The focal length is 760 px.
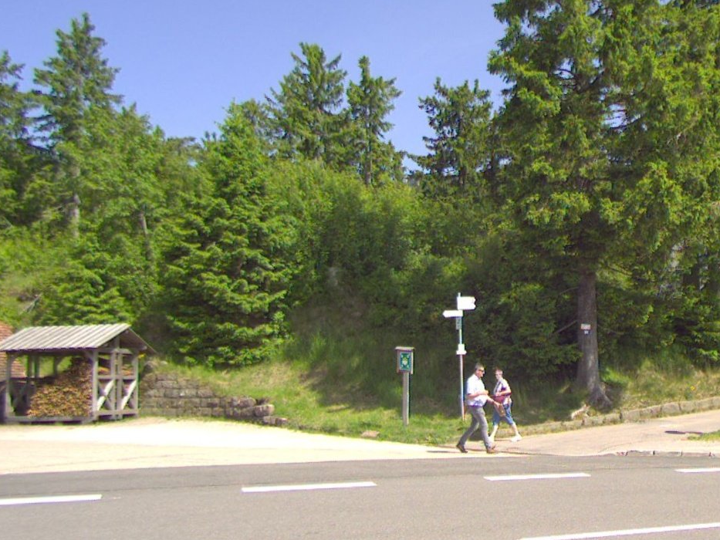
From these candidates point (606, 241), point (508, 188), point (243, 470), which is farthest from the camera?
point (508, 188)

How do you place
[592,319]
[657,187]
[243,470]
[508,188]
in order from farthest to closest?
[592,319]
[508,188]
[657,187]
[243,470]

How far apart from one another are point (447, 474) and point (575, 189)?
9885 mm

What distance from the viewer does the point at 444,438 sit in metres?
17.6

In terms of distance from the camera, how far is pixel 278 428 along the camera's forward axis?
20.4 meters

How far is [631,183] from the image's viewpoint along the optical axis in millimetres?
17180

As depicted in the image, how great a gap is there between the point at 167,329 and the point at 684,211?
18.9 meters

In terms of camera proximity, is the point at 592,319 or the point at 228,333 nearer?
the point at 592,319

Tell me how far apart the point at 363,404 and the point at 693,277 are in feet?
37.9

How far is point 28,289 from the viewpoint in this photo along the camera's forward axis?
126 feet

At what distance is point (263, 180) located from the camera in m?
28.7

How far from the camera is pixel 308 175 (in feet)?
99.1

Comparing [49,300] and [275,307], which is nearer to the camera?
[275,307]

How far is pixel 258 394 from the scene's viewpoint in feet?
77.3

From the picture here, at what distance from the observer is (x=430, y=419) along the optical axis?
18.8 m

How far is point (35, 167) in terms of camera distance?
61.1 meters

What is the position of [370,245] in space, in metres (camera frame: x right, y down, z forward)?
(0.43, -0.82, 27.42)

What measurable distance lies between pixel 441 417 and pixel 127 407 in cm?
1122

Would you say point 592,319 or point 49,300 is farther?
point 49,300

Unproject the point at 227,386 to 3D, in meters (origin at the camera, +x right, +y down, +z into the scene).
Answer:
(-4.08, 3.57, 24.83)

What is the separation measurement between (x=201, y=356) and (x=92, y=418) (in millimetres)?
4005

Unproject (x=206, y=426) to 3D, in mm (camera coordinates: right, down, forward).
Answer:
(-4054, 4094, 21264)

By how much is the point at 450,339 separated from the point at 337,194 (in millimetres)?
8159
